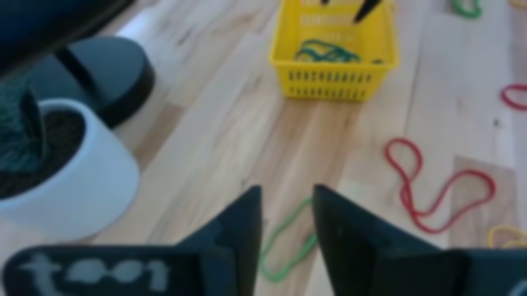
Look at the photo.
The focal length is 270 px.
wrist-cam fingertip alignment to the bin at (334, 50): 2.9 in right, then 2.4 in up
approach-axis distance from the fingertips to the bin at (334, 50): 9.8 in
